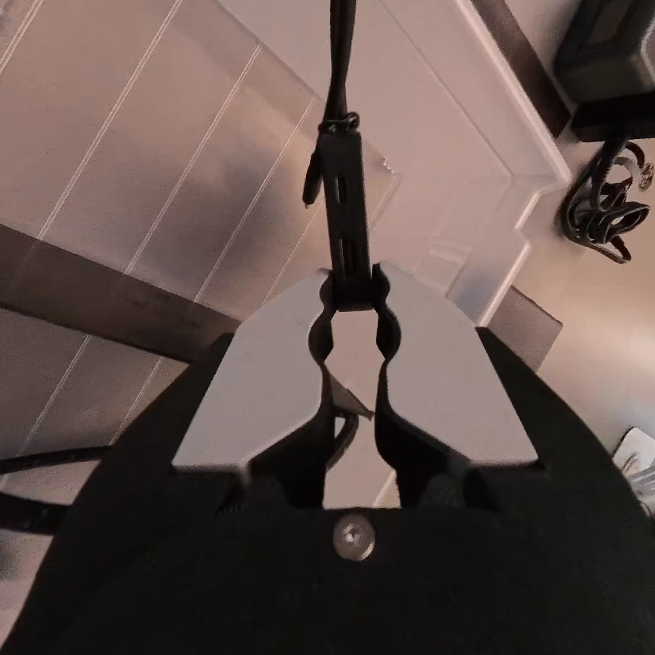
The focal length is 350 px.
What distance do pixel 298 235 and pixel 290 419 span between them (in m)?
0.15

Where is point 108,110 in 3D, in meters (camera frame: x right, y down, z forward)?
(-0.093, -0.095, 0.152)

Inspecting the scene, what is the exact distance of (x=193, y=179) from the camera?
0.573ft

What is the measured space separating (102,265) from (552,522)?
19.2 cm

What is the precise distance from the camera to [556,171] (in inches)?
5.47

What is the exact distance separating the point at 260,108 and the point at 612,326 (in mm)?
545

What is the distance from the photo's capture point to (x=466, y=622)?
4.5 centimetres

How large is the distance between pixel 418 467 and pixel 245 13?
7.77 inches

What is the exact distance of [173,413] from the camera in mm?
79

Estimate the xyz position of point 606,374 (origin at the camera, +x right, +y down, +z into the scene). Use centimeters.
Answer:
(43.5, 6.8, 51.5)

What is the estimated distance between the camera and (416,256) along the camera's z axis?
0.19 m

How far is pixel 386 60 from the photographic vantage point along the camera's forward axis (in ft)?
0.43

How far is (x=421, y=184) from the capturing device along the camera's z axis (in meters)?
0.21

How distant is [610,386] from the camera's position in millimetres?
538

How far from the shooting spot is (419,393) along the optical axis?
0.254ft

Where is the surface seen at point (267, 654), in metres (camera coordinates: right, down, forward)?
(-0.006, 0.037, 0.045)
